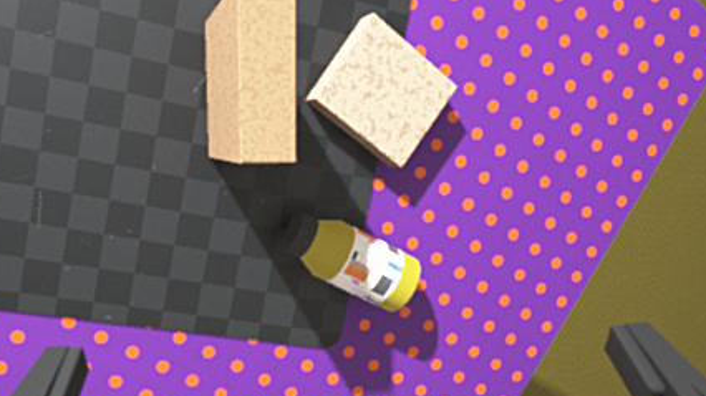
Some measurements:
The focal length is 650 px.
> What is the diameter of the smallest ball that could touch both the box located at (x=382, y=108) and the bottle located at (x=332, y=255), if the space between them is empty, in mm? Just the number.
54
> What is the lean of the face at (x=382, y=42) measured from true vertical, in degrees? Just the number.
90
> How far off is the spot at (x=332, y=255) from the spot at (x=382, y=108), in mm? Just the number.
111
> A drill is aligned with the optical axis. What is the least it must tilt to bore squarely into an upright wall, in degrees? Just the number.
70
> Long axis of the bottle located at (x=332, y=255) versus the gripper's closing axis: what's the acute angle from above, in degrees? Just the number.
30
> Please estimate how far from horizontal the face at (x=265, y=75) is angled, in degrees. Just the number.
0
